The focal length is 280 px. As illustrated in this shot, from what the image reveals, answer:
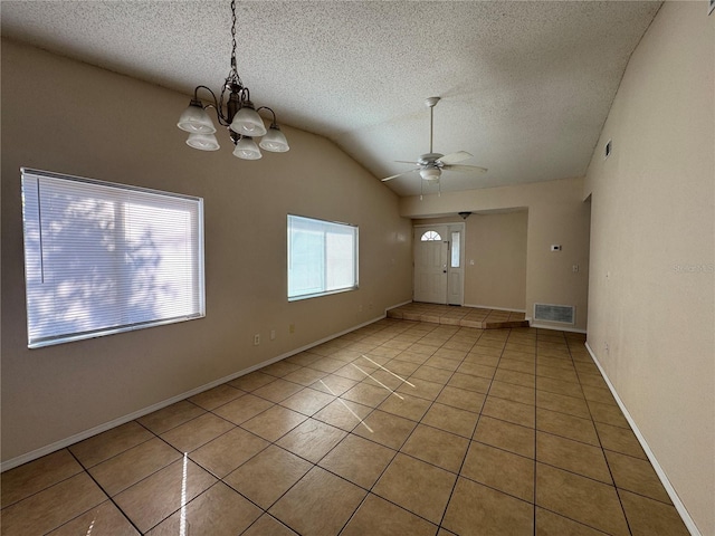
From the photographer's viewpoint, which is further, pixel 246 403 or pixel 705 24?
pixel 246 403

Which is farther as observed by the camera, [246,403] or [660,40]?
[246,403]

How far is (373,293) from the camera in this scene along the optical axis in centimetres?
591

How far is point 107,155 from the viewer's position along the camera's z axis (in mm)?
2264

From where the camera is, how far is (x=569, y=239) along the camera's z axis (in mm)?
5105

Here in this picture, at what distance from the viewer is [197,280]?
9.54 ft

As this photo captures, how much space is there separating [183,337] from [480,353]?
3797 millimetres

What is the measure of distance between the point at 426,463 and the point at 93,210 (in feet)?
10.3

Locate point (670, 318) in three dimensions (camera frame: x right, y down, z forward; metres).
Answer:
(1.88, 0.30, 1.68)

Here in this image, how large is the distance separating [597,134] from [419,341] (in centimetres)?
382

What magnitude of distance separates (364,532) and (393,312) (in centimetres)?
498

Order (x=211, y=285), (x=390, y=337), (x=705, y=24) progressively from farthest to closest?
(x=390, y=337) > (x=211, y=285) > (x=705, y=24)

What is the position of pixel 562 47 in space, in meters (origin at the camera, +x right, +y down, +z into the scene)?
(1.70, -1.83, 2.33)

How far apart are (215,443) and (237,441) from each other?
0.16m

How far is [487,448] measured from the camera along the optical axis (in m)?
2.08

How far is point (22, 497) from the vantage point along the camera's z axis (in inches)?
65.9

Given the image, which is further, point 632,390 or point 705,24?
point 632,390

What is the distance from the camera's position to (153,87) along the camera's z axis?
252 centimetres

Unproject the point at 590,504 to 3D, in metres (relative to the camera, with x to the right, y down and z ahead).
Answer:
(1.33, 1.35, 1.60)

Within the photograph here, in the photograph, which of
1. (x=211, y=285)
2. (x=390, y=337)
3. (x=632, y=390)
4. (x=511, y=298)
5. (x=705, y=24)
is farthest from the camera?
(x=511, y=298)

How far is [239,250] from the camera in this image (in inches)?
128

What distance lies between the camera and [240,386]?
3.06 metres

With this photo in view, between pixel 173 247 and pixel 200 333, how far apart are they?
908 millimetres
